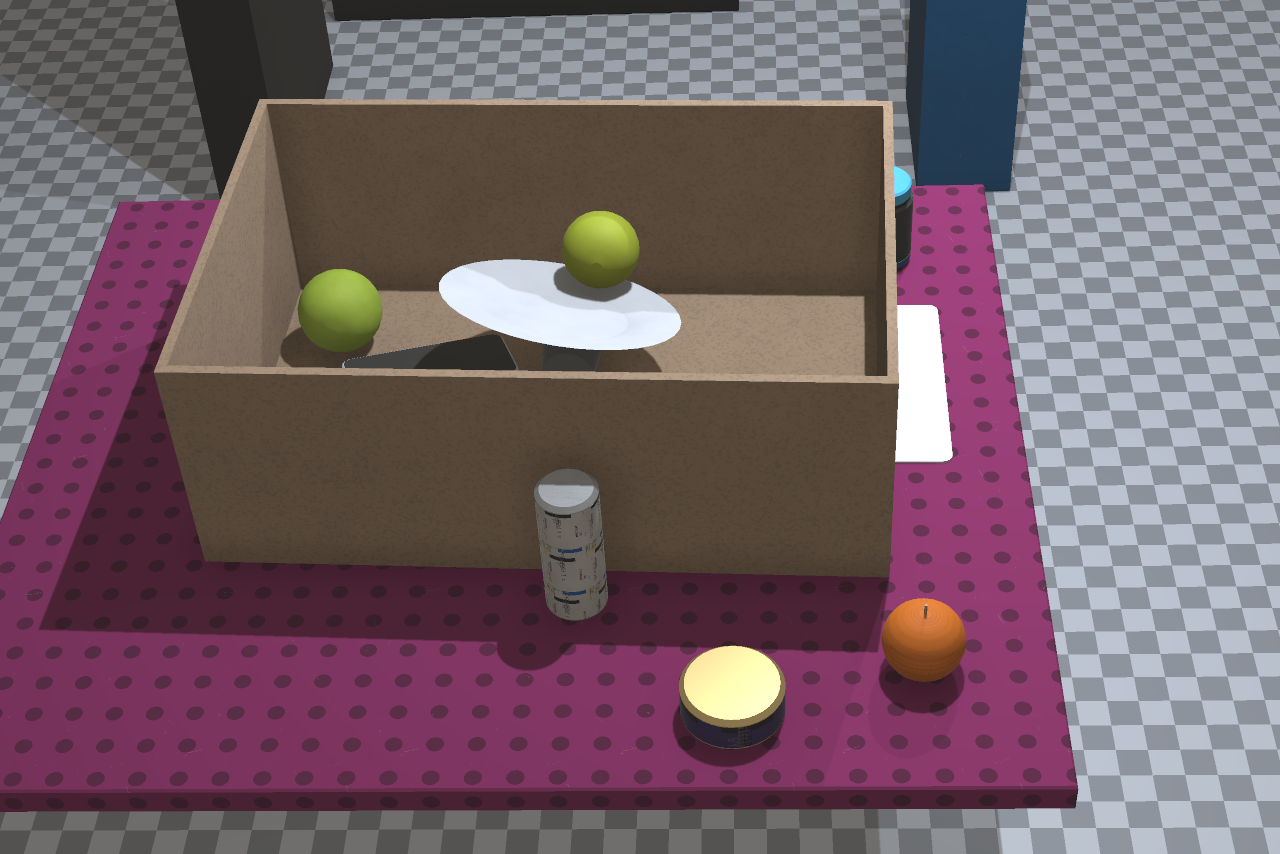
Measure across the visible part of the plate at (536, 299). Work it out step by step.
Physical size ≈ 22.4 cm
Endpoints: (440, 281), (679, 328)
Size in the image = √((679 - 440)² + (328 - 281)²) = 244 px
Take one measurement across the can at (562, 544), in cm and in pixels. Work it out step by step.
Physical size ≈ 5.1 cm
Endpoints: (540, 547), (602, 541)
Size in the image = √((602 - 540)² + (547 - 541)²) = 62 px
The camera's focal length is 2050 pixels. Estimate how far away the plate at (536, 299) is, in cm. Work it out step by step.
Depth = focal length × physical size / size in the image = 2050 × 22.4 / 244 = 188.2 cm
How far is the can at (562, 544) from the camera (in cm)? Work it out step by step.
Depth = focal length × physical size / size in the image = 2050 × 5.1 / 62 = 168.6 cm
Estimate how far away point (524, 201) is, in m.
2.006
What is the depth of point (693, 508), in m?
1.721
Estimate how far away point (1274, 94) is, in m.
3.413
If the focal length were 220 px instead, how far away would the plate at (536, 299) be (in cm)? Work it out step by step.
Depth = focal length × physical size / size in the image = 220 × 22.4 / 244 = 20.2 cm
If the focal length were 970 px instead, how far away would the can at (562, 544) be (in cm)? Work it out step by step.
Depth = focal length × physical size / size in the image = 970 × 5.1 / 62 = 79.8 cm
